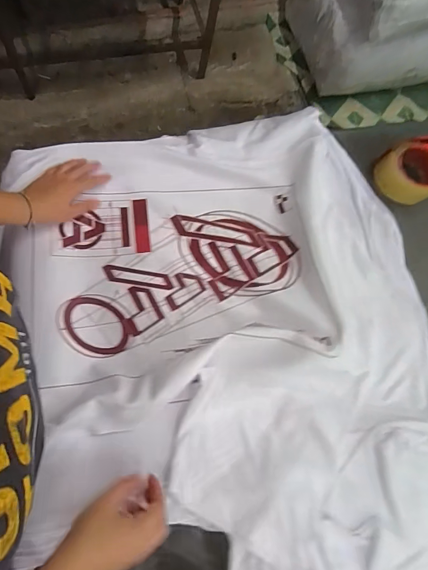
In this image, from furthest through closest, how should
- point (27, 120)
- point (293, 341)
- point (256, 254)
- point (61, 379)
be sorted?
point (27, 120) → point (256, 254) → point (293, 341) → point (61, 379)

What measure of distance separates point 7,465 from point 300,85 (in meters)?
1.980

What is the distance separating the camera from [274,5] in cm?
183.6

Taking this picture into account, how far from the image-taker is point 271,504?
1.771 feet

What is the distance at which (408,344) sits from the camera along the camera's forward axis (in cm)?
64.1

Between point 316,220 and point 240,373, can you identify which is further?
point 316,220

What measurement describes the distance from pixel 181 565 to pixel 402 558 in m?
0.274

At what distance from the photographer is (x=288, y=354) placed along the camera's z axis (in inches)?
22.46

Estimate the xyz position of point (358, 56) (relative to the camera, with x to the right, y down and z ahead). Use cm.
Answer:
(59.0, -96.6, 151.5)

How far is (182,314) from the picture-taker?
1.939 ft

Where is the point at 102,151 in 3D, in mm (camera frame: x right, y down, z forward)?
(-203, -245, 612)

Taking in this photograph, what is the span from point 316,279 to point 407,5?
4.302 ft

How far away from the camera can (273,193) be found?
664 millimetres

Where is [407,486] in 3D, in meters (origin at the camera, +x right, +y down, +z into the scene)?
(0.239, 0.250, 0.581)

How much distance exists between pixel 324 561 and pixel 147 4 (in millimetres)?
2177

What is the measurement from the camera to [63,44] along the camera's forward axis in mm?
1495

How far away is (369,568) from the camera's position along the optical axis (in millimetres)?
546

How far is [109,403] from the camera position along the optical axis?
50.4 cm

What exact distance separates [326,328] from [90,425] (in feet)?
1.188

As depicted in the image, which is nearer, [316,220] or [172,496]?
[172,496]

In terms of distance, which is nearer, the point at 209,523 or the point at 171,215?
the point at 209,523

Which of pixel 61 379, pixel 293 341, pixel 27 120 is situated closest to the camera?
pixel 61 379

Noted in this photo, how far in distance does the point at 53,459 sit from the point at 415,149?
2.549 feet
